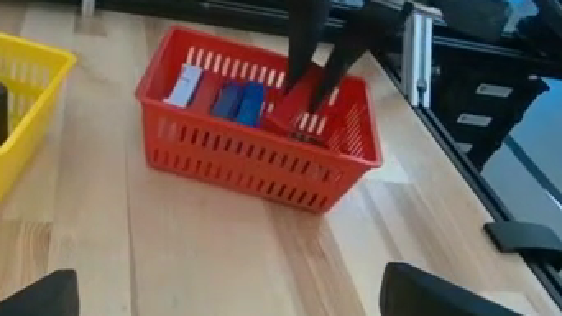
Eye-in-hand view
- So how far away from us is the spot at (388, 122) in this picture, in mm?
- 502 mm
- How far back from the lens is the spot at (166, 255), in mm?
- 294 mm
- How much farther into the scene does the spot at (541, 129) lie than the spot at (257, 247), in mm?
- 2431 mm
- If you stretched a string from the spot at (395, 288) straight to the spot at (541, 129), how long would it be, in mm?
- 2905 mm
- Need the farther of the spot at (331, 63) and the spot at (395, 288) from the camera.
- the spot at (331, 63)
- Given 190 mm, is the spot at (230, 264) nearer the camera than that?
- no
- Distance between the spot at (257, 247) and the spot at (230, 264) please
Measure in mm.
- 24 mm
